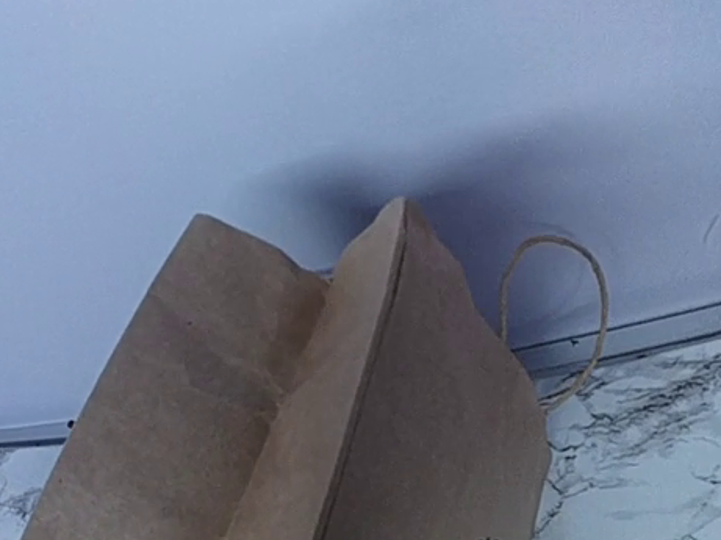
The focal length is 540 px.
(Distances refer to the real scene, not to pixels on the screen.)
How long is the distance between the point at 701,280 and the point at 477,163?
0.204 meters

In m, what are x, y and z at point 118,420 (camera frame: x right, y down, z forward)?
(-0.077, 0.048, 0.156)

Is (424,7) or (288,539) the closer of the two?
(288,539)

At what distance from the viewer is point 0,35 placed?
0.646ft

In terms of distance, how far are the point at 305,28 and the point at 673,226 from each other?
24.0 cm

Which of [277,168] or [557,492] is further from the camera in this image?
[557,492]

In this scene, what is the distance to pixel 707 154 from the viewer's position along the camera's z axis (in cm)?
25.1

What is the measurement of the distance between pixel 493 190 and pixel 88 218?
23.4 centimetres

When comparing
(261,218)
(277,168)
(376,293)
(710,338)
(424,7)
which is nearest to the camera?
(376,293)

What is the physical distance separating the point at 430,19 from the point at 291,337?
0.139m

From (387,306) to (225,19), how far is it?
14.4 centimetres

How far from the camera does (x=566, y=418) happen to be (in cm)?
34.7

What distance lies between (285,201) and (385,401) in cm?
17.4

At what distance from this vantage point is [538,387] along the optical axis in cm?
37.0

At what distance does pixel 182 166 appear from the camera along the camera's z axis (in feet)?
0.878

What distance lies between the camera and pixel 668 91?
0.224 m

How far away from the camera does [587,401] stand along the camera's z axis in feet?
1.144

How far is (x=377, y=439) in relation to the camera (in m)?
0.132

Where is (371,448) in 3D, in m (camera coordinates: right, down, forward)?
(0.003, 0.044, 0.129)

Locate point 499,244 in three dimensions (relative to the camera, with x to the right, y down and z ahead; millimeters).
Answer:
(82, -15, 313)

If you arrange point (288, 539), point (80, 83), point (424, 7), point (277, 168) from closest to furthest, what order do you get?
point (288, 539)
point (424, 7)
point (80, 83)
point (277, 168)

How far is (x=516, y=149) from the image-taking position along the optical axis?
25.8cm
